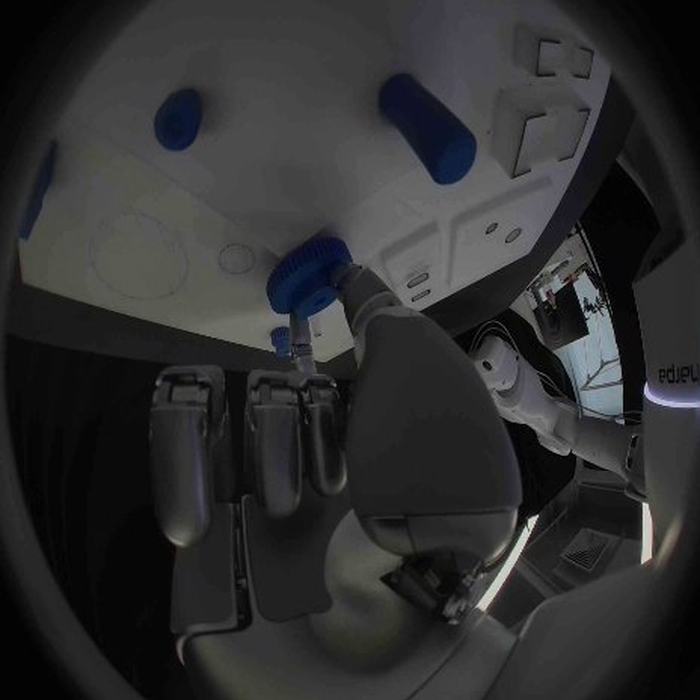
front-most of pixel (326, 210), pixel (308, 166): pixel (308, 166)
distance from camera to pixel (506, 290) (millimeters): 375
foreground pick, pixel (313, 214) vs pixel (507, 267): pixel (313, 214)
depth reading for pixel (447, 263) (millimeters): 195
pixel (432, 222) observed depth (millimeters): 140
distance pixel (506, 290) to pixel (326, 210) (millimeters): 466
